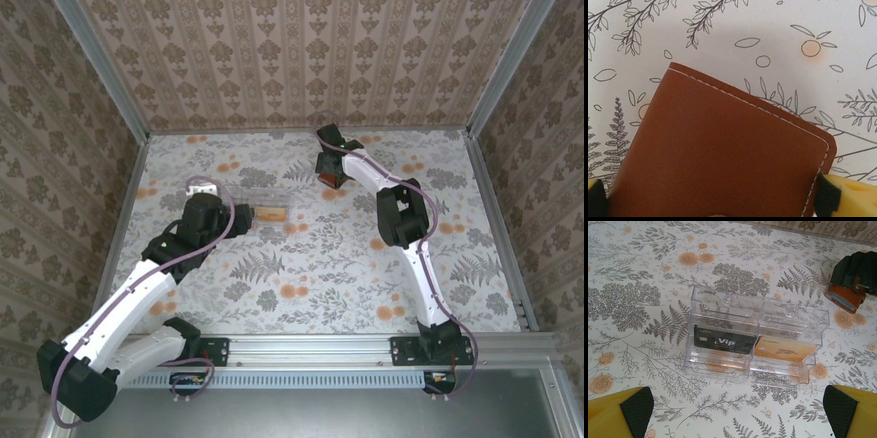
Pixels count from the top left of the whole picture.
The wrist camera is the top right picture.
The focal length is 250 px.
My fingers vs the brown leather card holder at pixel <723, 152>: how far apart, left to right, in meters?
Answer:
right by 0.005
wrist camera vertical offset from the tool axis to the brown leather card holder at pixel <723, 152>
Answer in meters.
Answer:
up by 0.016
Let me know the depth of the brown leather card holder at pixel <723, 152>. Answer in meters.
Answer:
0.088
